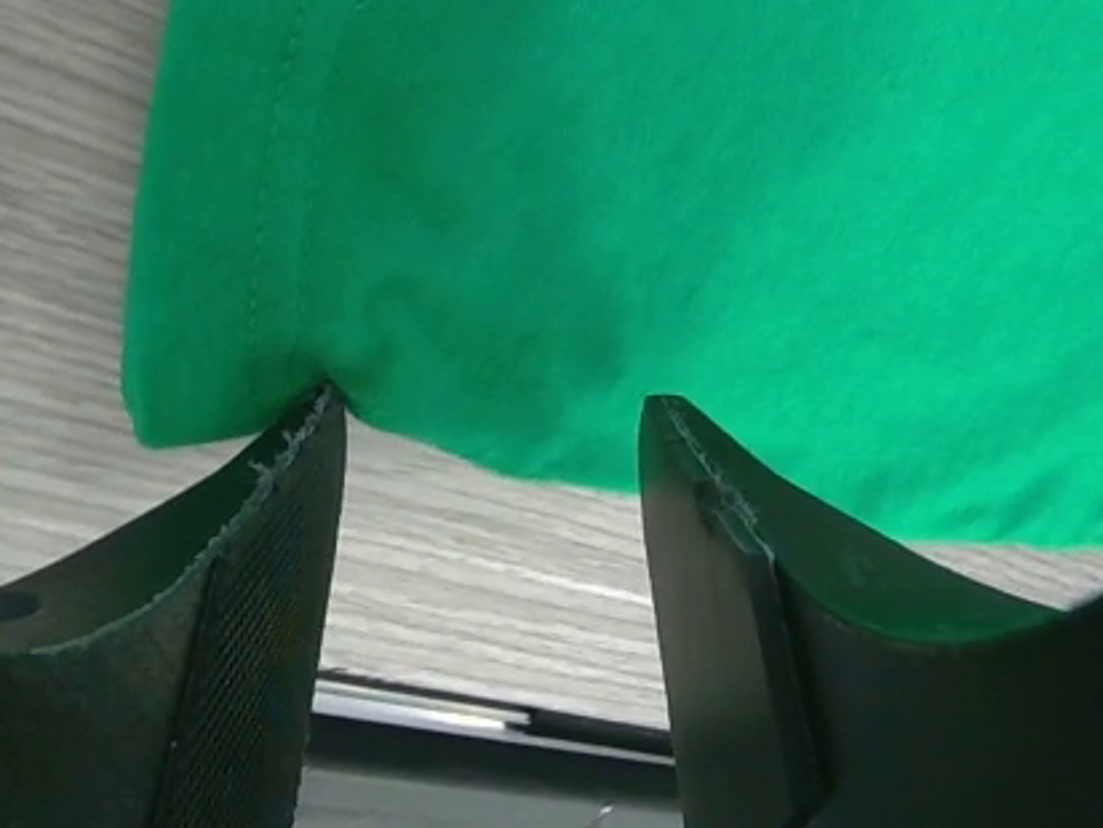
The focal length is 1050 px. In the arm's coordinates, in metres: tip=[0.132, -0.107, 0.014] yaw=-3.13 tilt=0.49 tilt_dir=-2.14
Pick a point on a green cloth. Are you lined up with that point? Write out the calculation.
Green cloth: at (829, 41)
Going straight down, the gripper lands at: (483, 390)
Gap right in the image ≈ 0.050 m
Gap up in the image ≈ 0.049 m
Image right, in the arm's axes = (cos(yaw), sin(yaw)) = (cos(-3.13), sin(-3.13)) = (-1.000, -0.012)
Image up, in the arm's axes = (-sin(yaw), cos(yaw)) = (0.012, -1.000)
Move = gap right × image right + gap up × image up = 0.050 × (-1.000, -0.012) + 0.049 × (0.012, -1.000) = (-0.049, -0.050) m
Target = tip + move = (0.132, -0.107) + (-0.049, -0.050) = (0.083, -0.157) m
Length of the move = √((-0.049)² + (-0.050)²) = 0.070 m
Lined up (within 0.02 m)? 0.070 ≥ 0.02, so no
